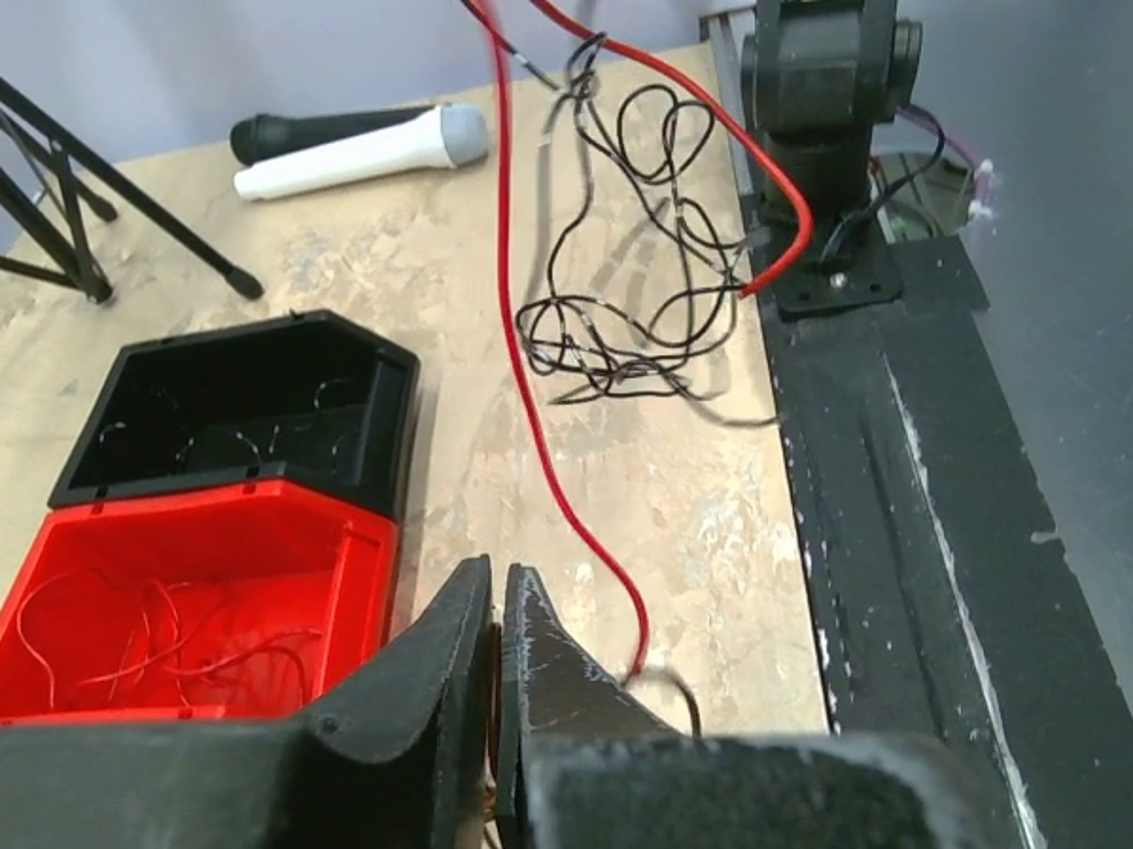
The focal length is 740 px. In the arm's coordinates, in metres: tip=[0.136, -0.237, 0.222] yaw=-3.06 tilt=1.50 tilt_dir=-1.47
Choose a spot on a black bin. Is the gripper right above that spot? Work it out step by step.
Black bin: pixel (297, 398)
Going straight down, the gripper lands at: (640, 808)
Offset right in the picture ~ -0.197 m
Offset up in the picture ~ 0.252 m
Picture right, in the arm's axes = (cos(yaw), sin(yaw)) = (cos(-3.06), sin(-3.06)) = (-0.997, -0.082)
Picture up, in the arm's axes = (-sin(yaw), cos(yaw)) = (0.082, -0.997)
Move = offset right * picture right + offset up * picture up = -0.197 * (-0.997, -0.082) + 0.252 * (0.082, -0.997) = (0.217, -0.235) m
Goal = tip + move = (0.136, -0.237) + (0.217, -0.235) = (0.353, -0.472) m
Length of the move = sqrt(0.217**2 + (-0.235)**2) = 0.320 m
Lined up (within 0.02 m)? 0.320 >= 0.02, so no
